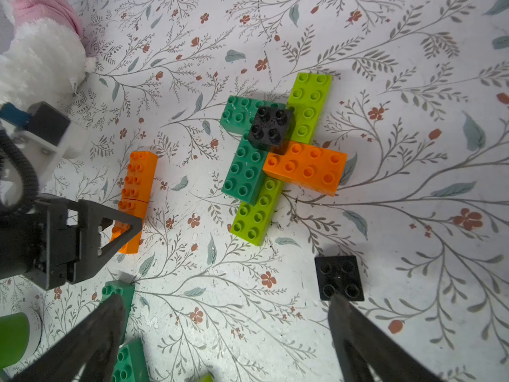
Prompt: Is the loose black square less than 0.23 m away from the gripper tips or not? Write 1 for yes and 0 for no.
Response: 1

